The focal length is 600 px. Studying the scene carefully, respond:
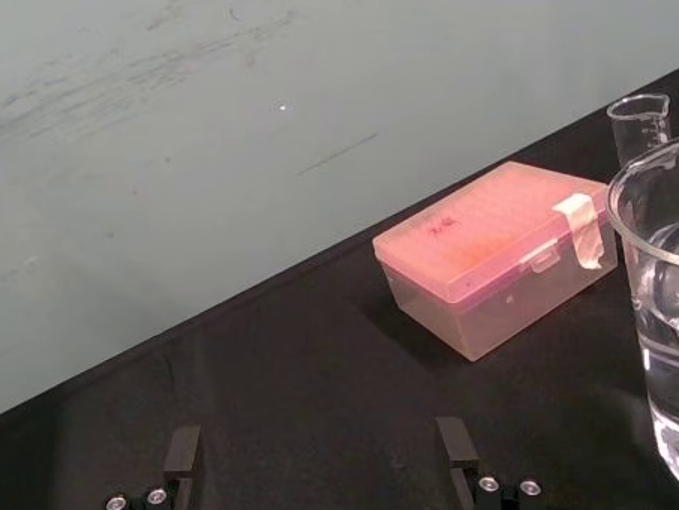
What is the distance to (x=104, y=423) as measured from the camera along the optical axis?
375 millimetres

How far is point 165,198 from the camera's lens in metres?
0.663

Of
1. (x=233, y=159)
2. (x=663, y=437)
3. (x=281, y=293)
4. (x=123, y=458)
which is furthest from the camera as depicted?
(x=233, y=159)

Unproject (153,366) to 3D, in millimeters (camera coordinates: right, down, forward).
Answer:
(-127, 76, 404)

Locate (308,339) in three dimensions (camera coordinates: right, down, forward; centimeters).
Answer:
(-2.0, 5.2, 37.2)

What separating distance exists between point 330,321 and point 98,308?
1.356 ft

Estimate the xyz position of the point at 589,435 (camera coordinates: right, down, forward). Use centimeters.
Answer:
(10.6, 7.6, 26.3)

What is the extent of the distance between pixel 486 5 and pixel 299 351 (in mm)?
551

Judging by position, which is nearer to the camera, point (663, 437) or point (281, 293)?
point (663, 437)

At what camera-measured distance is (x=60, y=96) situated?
0.568 meters

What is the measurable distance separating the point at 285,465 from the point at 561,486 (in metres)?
0.125

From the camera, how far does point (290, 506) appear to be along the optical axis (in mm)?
275

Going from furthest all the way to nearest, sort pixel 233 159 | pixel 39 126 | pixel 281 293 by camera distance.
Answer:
pixel 233 159 > pixel 39 126 > pixel 281 293

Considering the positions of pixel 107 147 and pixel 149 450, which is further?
pixel 107 147

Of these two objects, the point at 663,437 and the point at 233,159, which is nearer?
the point at 663,437

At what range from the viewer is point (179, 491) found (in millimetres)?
153

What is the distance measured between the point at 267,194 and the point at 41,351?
324mm

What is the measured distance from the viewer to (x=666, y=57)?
86.6cm

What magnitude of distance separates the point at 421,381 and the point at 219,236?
17.51 inches

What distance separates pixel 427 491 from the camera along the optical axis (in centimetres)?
26.3

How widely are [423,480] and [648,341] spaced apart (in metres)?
0.114

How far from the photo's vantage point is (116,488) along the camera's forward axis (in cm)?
32.7

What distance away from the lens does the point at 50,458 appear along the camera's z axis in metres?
0.363
